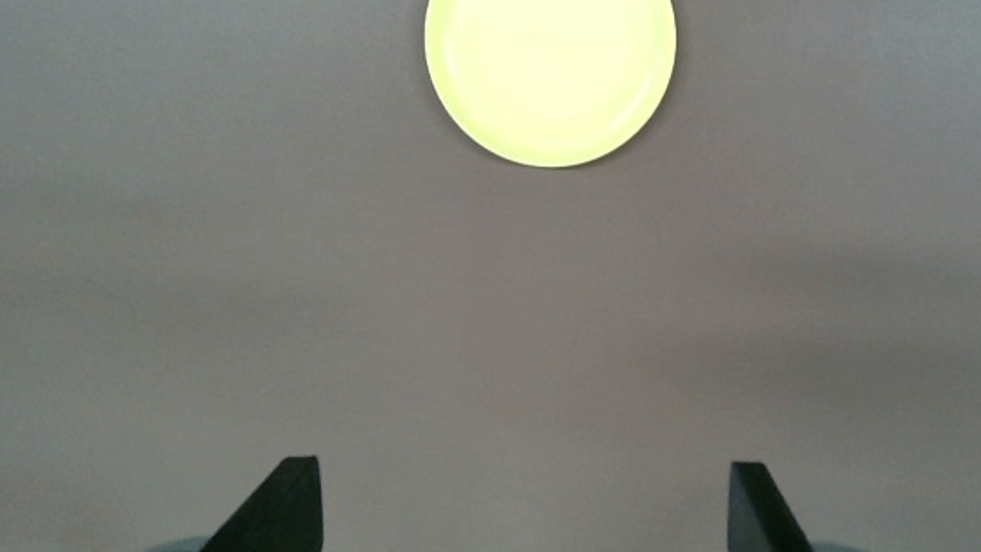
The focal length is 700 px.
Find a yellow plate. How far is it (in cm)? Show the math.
Pixel: (551, 34)
Edges: (425, 37), (675, 37)
Span in pixels = 675 - 425 = 250 px
Physical span ≈ 18.6 cm
Depth = focal length · physical span / span in pixels = 700 · 18.6 / 250 = 52.1 cm
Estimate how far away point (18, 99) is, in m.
0.549
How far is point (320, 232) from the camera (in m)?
0.566
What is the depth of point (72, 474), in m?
0.620
